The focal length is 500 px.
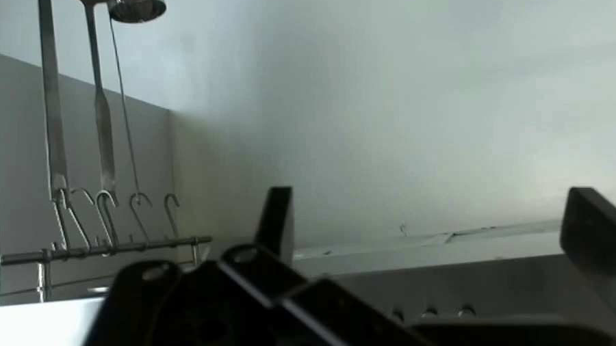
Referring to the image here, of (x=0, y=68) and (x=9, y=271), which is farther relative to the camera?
(x=0, y=68)

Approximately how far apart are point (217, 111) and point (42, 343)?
0.575 meters

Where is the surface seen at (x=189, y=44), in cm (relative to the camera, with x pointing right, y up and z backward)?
(-20.7, 22.7, -88.2)

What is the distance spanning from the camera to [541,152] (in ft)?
2.251

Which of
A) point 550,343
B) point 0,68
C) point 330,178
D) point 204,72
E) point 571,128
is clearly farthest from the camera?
point 204,72

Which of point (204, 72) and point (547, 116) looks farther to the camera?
point (204, 72)

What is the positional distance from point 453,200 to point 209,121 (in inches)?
16.56

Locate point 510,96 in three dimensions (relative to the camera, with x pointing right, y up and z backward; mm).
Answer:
(290, 110, -704)

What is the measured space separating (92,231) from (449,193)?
0.469 m

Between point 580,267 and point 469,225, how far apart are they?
581 mm

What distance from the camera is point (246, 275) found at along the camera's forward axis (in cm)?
11.1

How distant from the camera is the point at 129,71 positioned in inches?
36.11

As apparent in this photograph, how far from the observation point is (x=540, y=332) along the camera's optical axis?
0.094 metres

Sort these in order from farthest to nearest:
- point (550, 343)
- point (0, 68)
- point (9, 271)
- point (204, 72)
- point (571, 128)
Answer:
point (204, 72), point (571, 128), point (0, 68), point (9, 271), point (550, 343)

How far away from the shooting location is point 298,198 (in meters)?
0.792

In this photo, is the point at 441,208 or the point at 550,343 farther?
the point at 441,208

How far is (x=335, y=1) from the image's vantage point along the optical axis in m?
0.801

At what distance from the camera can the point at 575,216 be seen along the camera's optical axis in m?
0.150

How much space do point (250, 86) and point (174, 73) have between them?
0.151 meters

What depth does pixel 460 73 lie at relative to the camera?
729 millimetres

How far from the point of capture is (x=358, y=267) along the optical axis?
0.941ft

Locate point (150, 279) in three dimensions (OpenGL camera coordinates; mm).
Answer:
(-33, -22, -108)

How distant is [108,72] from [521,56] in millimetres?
699
